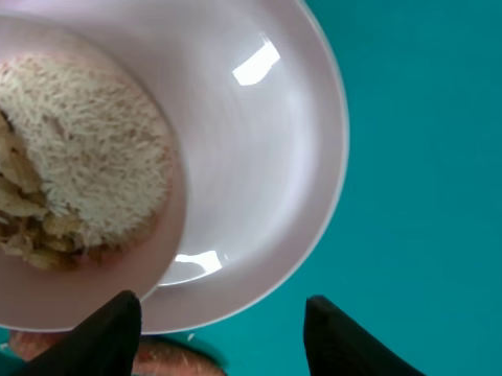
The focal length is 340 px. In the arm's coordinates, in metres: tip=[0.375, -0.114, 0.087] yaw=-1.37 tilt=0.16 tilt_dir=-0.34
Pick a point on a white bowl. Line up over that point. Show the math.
White bowl: pixel (230, 59)
Spot straight below the gripper: (207, 201)
Error right in the picture ≈ 0.010 m
Error up in the picture ≈ 0.070 m
Picture right, in the arm's axes = (cos(yaw), sin(yaw)) = (cos(-1.37), sin(-1.37)) = (0.199, -0.980)
Picture up, in the arm's axes = (-sin(yaw), cos(yaw)) = (0.980, 0.199)
Move = error right · picture right + error up · picture up = 0.010 · (0.199, -0.980) + 0.070 · (0.980, 0.199) = (0.071, 0.004) m
New position = tip + move = (0.375, -0.114) + (0.071, 0.004) = (0.446, -0.110) m
Length of the move = √(0.071² + 0.004²) = 0.071 m
Lined up to begin with (within 0.02 m)? 0.071 ≥ 0.02, so no
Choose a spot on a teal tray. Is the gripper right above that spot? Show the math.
Teal tray: pixel (433, 260)
Spot straight below the gripper: (207, 201)
Error right in the picture ≈ 0.136 m
Error up in the picture ≈ -0.042 m
Picture right, in the arm's axes = (cos(yaw), sin(yaw)) = (cos(-1.37), sin(-1.37)) = (0.199, -0.980)
Picture up, in the arm's axes = (-sin(yaw), cos(yaw)) = (0.980, 0.199)
Move = error right · picture right + error up · picture up = 0.136 · (0.199, -0.980) + (-0.042) · (0.980, 0.199) = (-0.014, -0.142) m
New position = tip + move = (0.375, -0.114) + (-0.014, -0.142) = (0.361, -0.256) m
Length of the move = √((-0.014)² + (-0.142)²) = 0.143 m
Lined up (within 0.02 m)? 0.143 ≥ 0.02, so no
